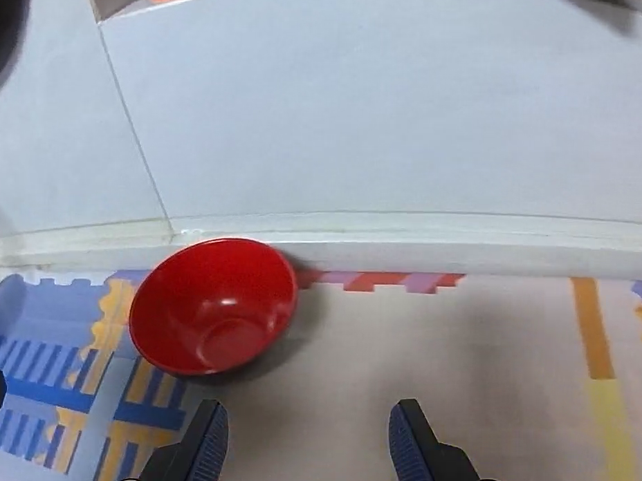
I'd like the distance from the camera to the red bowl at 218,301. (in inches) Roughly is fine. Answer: 13 in
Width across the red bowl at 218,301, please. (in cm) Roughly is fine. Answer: 12 cm
